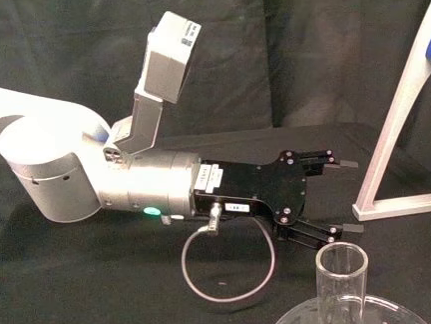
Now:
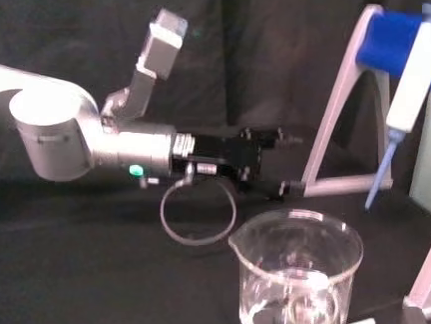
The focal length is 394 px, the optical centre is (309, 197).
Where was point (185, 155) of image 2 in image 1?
[210, 191]
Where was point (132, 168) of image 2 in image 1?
[146, 209]
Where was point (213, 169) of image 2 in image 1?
[245, 208]
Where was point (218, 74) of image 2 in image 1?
[261, 71]
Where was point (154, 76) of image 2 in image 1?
[159, 100]
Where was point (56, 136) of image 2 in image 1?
[53, 175]
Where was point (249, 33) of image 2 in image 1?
[295, 22]
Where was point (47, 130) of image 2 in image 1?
[42, 169]
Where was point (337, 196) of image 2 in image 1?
[399, 218]
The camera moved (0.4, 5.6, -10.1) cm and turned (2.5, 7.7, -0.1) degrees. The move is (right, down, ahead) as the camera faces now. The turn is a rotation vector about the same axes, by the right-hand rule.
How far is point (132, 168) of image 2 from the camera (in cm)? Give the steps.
Match in image 1: (146, 209)
Lens distortion: small
Without the rotation = (146, 209) rotated by (-2.5, -7.7, 0.1) degrees = (79, 227)
Disparity in y = 227 - 168 = 59 px
Pixels from centre = 227 - 197 = 30 px
Depth = (focal length * move down - pixels from centre * move ahead) / disparity = (394 * 5.6 - 30 * (-10.1)) / 59 = (2206.4 - (-303)) / 59 = 2509.4 / 59 = 42.5 cm
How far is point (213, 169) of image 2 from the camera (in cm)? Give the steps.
Match in image 1: (245, 208)
Lens distortion: small
Without the rotation = (245, 208) rotated by (-2.5, -7.7, 0.1) degrees = (189, 226)
Disparity in y = 226 - 169 = 57 px
Pixels from centre = 226 - 197 = 29 px
Depth = (focal length * move down - pixels from centre * move ahead) / disparity = (394 * 5.6 - 29 * (-10.1)) / 57 = (2206.4 - (-292.9)) / 57 = 2499.3 / 57 = 43.8 cm
